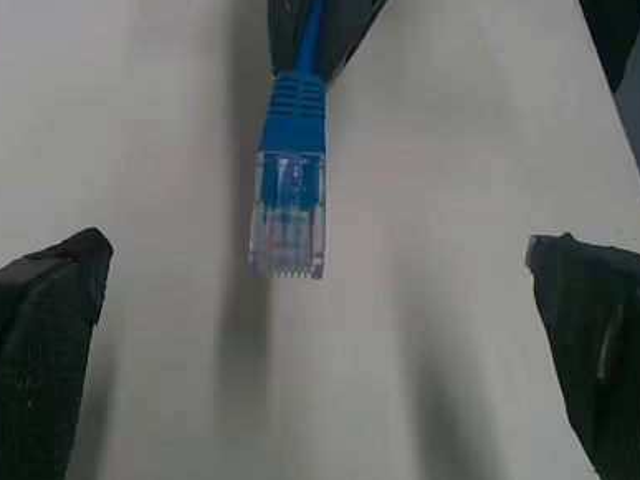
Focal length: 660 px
Estimate depth: the point at column 354, row 331. Use a full sentence.
Answer: From where the picture was taken, the point at column 354, row 331 is about 0.154 metres away.
Figure out whether the point at column 71, row 419 or the point at column 437, row 179 is nearer the camera. Use a full sentence.
Answer: Between the point at column 71, row 419 and the point at column 437, row 179, the nearer to the camera turns out to be the point at column 71, row 419.
Is the point at column 199, row 53 farther from the camera than the point at column 488, row 369?
Answer: yes
What is the depth value of the point at column 544, row 105? Use a full sentence.
Answer: Measured from the camera, the point at column 544, row 105 is 0.205 metres away.
